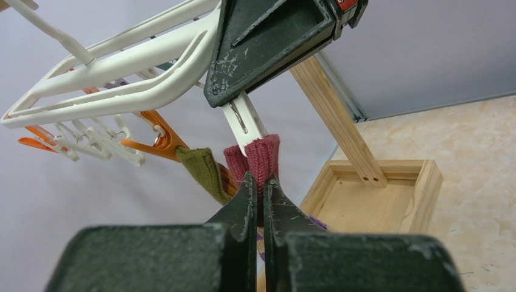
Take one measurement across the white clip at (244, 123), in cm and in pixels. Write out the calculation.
Actual size ~ 1.7 cm
Endpoints: (232, 130), (258, 116)
Apparent size = sqrt((258 - 232)**2 + (130 - 116)**2) = 30 px
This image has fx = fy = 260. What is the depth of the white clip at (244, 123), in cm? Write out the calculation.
Distance = focal length * actual size / apparent size = 260 * 1.7 / 30 = 14.7 cm
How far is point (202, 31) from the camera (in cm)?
17.6
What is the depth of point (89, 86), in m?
0.270
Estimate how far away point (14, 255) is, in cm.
42.2
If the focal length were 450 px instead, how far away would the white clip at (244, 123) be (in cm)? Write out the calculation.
Distance = focal length * actual size / apparent size = 450 * 1.7 / 30 = 25.5 cm
